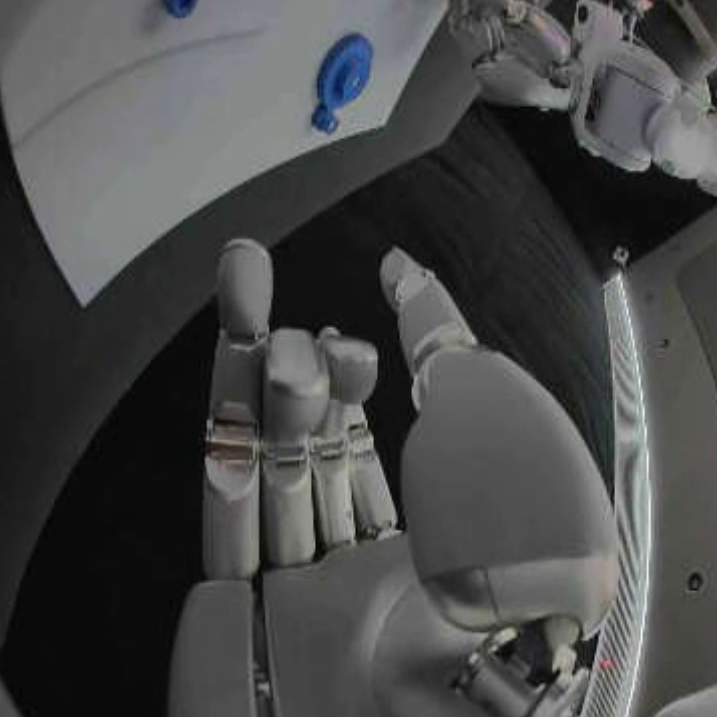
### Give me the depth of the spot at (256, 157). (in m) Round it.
0.21 m

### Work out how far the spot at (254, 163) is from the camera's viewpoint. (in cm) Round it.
21 cm

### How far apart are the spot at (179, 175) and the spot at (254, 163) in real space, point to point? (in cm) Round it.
7 cm

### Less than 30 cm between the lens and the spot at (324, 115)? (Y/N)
Y

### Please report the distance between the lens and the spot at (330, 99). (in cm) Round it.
21 cm

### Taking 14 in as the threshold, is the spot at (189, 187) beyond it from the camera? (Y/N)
N

